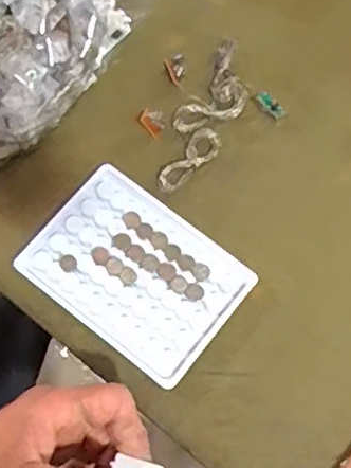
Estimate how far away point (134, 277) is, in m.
0.409
